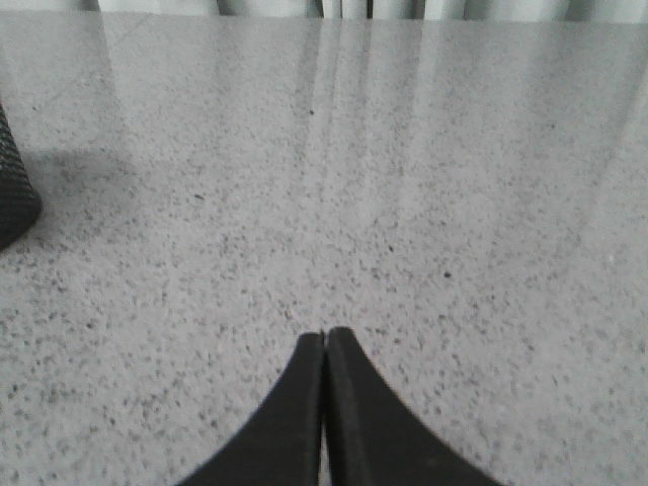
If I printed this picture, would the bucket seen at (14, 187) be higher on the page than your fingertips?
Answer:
Yes.
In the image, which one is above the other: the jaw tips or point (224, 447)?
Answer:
The jaw tips.
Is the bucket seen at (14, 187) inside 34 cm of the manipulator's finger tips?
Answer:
Yes.
